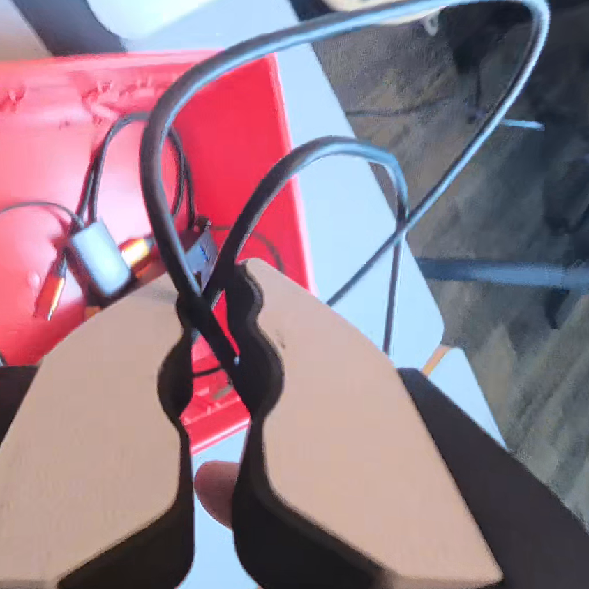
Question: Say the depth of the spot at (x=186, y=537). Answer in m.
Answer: 0.070 m.

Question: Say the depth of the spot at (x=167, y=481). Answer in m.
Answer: 0.072 m.

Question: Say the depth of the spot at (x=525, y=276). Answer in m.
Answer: 0.572 m.

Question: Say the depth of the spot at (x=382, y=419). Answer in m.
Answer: 0.087 m.

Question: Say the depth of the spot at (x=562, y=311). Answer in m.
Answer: 2.234 m.

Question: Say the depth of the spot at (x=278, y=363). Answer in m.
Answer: 0.096 m.

